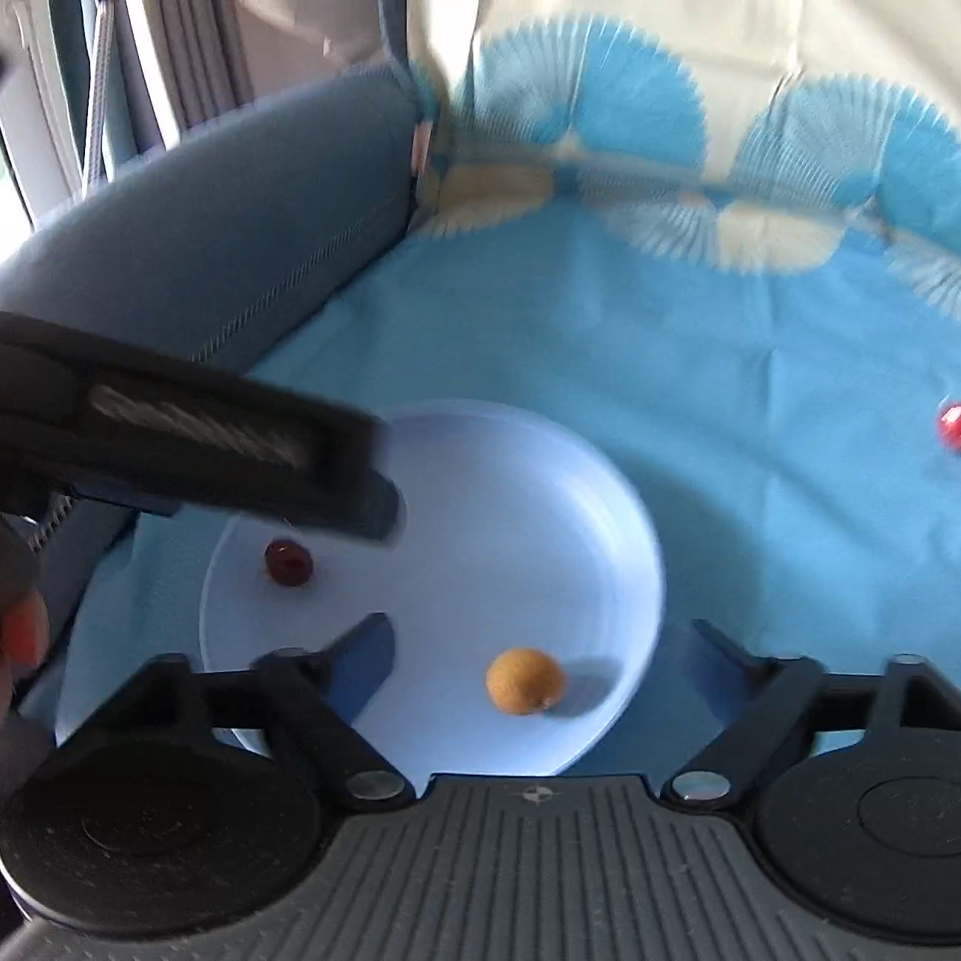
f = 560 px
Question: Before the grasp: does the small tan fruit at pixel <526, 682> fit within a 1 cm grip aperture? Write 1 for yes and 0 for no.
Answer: 0

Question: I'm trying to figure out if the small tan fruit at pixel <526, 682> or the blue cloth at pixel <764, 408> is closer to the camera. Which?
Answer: the small tan fruit

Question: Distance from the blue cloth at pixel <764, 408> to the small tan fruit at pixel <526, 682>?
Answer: approx. 216 mm

